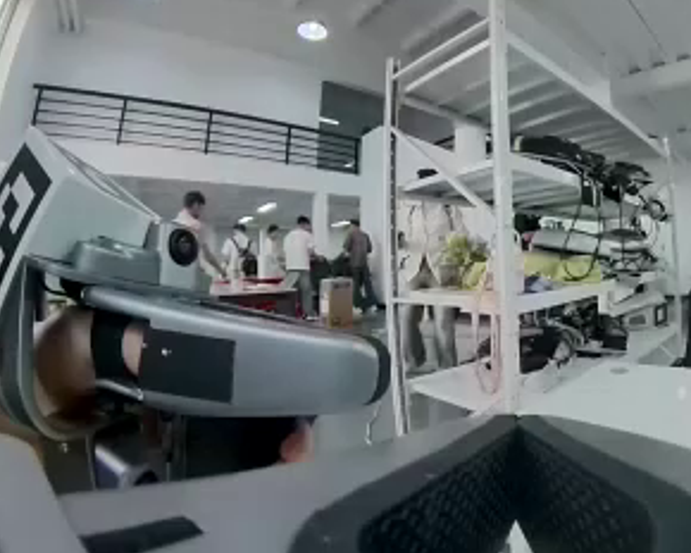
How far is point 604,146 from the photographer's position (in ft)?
5.750

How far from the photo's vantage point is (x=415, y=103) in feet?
4.796

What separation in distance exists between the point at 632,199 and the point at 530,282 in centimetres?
91.6

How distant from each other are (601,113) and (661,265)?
1.041 metres

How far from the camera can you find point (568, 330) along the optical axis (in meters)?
1.525

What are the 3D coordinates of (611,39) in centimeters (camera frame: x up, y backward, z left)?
(193.8, -192.6, -190.3)

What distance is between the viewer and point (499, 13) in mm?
896

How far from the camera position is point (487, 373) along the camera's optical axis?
1419 mm

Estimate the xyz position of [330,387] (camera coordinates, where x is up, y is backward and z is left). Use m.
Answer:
(-0.035, -0.121, 0.006)

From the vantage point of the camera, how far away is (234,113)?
21.333 ft

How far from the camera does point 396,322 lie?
55.80 inches

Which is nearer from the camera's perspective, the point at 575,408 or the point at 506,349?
the point at 575,408

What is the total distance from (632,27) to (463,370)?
2784 mm

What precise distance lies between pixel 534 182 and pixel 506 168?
0.278m

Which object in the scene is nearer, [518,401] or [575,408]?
[575,408]

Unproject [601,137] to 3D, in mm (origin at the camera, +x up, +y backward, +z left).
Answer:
(824, -1592, -1403)

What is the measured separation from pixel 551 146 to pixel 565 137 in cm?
71.3

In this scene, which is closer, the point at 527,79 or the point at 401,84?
the point at 527,79

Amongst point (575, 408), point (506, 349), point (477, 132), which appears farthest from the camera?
point (477, 132)

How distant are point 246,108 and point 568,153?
648.3 centimetres

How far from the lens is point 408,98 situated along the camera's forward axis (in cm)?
143.6

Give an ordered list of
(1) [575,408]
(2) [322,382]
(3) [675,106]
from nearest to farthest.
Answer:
(2) [322,382], (1) [575,408], (3) [675,106]

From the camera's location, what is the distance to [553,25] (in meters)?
1.839
